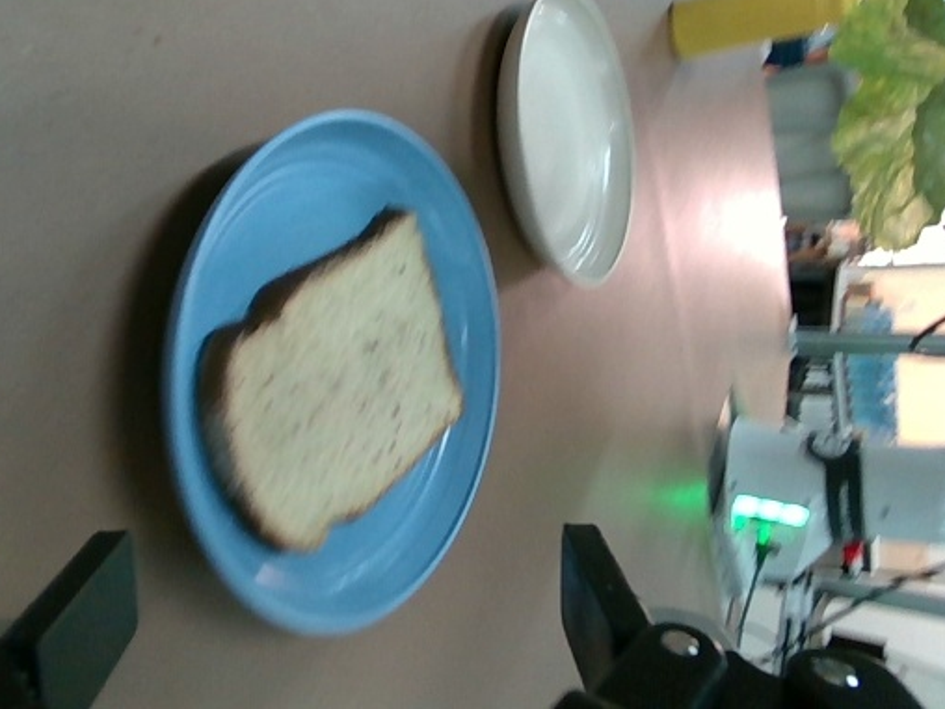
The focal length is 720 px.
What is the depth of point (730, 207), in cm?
103.0
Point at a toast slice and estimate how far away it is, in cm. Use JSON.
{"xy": [328, 391], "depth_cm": 27.5}
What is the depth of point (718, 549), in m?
0.883
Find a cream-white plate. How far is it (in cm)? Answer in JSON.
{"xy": [564, 127], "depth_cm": 51.7}
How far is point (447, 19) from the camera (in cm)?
39.9
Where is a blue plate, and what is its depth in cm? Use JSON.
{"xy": [307, 192], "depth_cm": 28.9}
